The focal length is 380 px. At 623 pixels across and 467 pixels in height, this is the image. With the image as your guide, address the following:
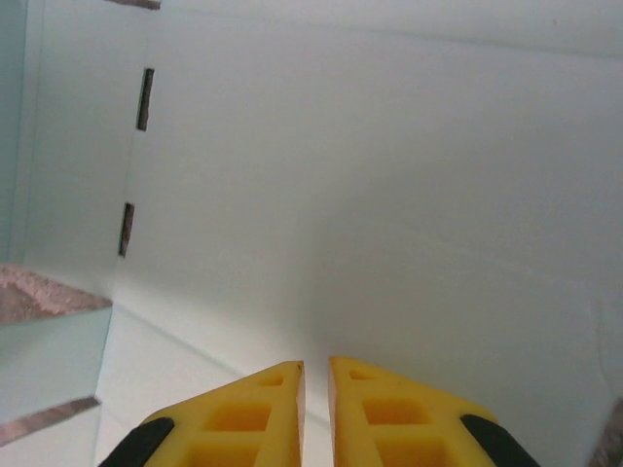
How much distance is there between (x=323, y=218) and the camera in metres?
0.10

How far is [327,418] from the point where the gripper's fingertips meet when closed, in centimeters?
1.9

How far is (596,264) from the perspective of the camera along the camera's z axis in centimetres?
7.7

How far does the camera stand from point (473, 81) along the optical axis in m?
0.09

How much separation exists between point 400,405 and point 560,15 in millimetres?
85

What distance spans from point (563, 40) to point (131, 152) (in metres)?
0.12

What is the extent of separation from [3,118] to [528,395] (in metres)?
0.19

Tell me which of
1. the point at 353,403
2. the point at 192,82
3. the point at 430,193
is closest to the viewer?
the point at 353,403

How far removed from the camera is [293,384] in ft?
0.25

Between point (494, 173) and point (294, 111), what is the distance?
0.05m

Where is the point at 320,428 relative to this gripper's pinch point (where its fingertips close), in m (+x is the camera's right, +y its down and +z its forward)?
(0.001, 0.019, 0.013)

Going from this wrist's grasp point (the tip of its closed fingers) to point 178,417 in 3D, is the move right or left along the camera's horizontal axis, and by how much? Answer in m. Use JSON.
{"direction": "left", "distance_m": 0.024}

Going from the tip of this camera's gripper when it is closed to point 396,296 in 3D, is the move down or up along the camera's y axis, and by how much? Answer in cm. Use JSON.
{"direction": "up", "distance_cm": 2.0}

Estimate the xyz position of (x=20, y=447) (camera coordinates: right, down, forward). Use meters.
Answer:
(-0.106, 0.078, 0.137)

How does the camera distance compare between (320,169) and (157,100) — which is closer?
(320,169)

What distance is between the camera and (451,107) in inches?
3.44

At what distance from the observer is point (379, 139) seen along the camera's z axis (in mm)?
95

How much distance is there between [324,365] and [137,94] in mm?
105

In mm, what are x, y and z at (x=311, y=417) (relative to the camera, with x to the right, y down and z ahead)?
(-1, 52, 107)

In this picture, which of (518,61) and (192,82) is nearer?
(518,61)

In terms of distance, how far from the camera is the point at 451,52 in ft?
0.28

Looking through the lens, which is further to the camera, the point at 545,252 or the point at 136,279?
the point at 136,279

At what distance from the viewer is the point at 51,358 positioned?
0.13 meters

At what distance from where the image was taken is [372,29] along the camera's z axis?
0.09 metres

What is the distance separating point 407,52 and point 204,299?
0.09 meters

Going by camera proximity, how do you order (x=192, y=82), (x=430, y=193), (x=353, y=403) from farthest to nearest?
1. (x=192, y=82)
2. (x=430, y=193)
3. (x=353, y=403)

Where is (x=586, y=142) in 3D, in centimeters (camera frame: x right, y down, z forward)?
(5.6, -1.9, 7.7)
